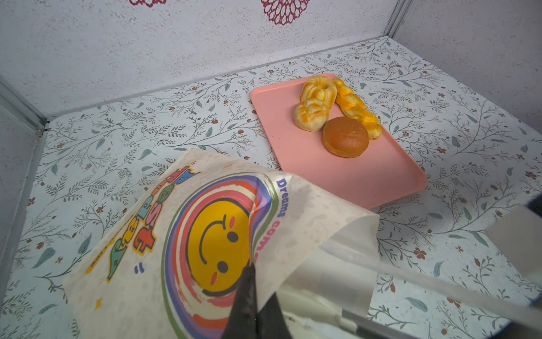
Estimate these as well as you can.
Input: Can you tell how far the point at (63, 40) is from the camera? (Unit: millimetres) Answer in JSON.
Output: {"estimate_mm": 427}
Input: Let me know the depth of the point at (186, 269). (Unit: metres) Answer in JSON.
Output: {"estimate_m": 0.113}
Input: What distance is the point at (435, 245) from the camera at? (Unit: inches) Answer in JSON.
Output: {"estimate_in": 12.7}
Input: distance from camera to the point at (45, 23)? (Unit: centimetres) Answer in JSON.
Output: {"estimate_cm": 39.7}
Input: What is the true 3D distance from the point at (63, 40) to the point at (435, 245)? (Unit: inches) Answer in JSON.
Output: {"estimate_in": 33.1}
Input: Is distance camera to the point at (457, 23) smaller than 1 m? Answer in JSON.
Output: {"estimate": true}
